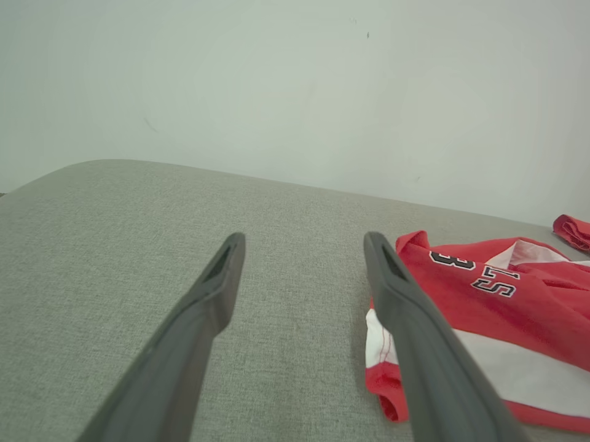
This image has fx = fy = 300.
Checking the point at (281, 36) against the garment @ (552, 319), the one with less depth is the garment @ (552, 319).
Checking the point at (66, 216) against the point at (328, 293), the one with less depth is the point at (328, 293).
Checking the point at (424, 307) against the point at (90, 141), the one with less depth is the point at (424, 307).
